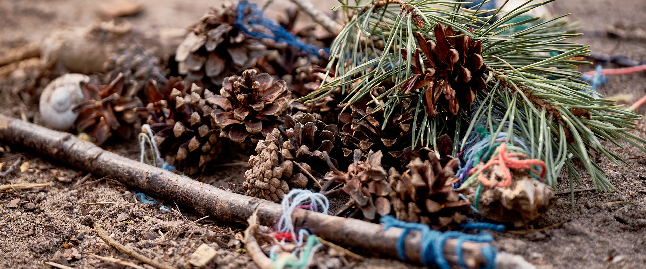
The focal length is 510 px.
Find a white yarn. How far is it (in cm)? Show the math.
Pixel: (296, 202)
Edge pixels: (278, 225), (320, 193)
Apparent span = sqrt((320 - 278)^2 + (225 - 193)^2) = 53 px
Actual span: about 2.3 cm
Distance from the camera = focal length * actual span / apparent span = 510 * 2.3 / 53 = 22.1 cm
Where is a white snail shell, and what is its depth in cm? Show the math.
Pixel: (62, 101)
Edge pixels: (49, 127), (75, 73)
Apparent span = sqrt((75 - 49)^2 + (127 - 73)^2) = 60 px
Actual span: about 4.0 cm
Distance from the camera = focal length * actual span / apparent span = 510 * 4.0 / 60 = 34.0 cm
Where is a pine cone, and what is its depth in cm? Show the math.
Pixel: (184, 124)
Edge pixels: (166, 85), (205, 167)
Apparent span = sqrt((205 - 166)^2 + (167 - 85)^2) = 91 px
Actual span: about 5.1 cm
Distance from the camera = focal length * actual span / apparent span = 510 * 5.1 / 91 = 28.6 cm
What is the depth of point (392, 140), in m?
0.24
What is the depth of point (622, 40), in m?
0.42
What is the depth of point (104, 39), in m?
0.39
